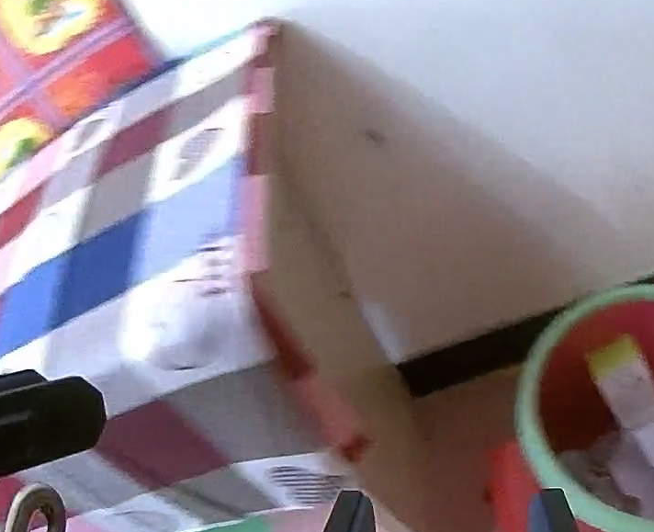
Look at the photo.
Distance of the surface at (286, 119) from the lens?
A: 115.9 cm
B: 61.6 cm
B

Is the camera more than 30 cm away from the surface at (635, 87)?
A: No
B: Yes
B

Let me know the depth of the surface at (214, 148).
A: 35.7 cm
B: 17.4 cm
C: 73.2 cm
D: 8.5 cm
A

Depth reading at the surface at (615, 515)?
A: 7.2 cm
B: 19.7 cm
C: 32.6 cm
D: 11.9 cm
C

